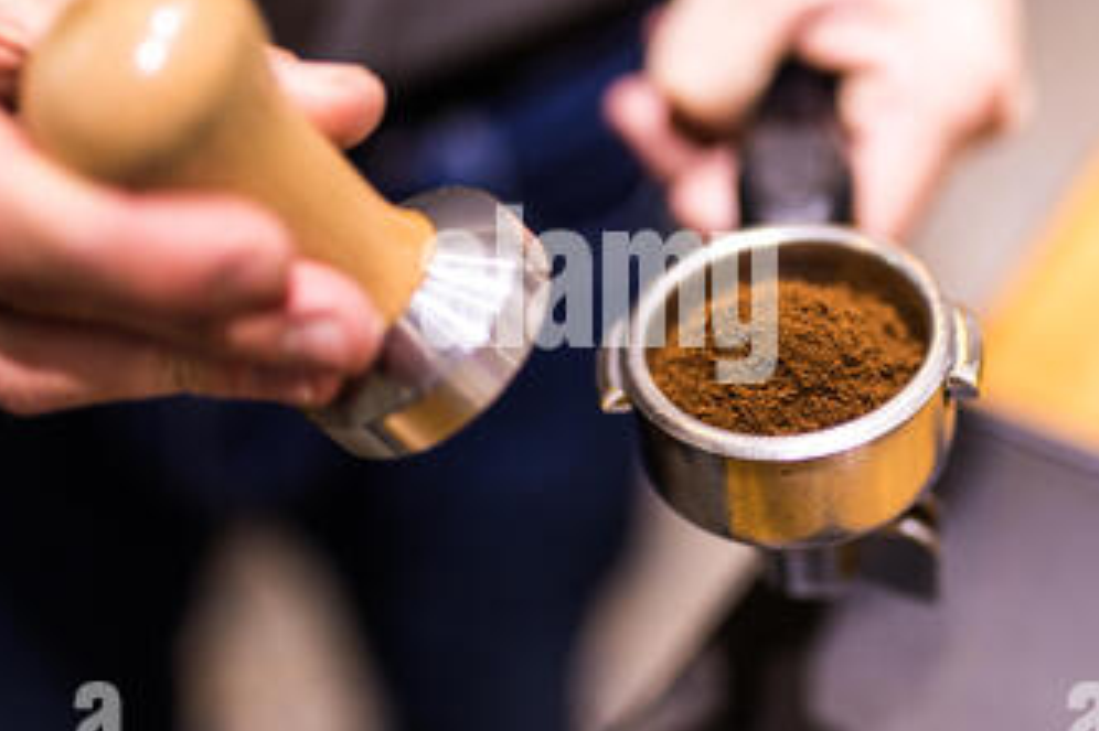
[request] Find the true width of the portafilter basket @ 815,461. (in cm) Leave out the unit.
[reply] 6.9
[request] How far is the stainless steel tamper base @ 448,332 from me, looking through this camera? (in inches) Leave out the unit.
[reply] 17.3
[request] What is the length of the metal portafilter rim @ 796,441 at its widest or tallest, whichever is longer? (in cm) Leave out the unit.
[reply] 6.8
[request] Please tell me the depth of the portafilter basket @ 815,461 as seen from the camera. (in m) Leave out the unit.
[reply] 0.412
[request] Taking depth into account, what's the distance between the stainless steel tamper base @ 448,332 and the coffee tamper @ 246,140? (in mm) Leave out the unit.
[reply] 78
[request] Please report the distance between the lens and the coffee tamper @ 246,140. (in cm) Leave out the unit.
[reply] 37.7
